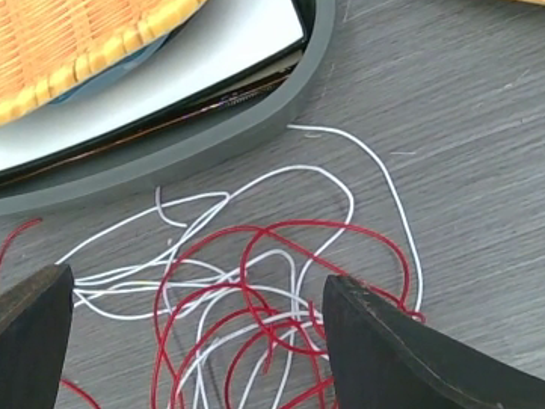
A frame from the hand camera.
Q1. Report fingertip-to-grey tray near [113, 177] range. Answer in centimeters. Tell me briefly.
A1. roughly 13.2 centimeters

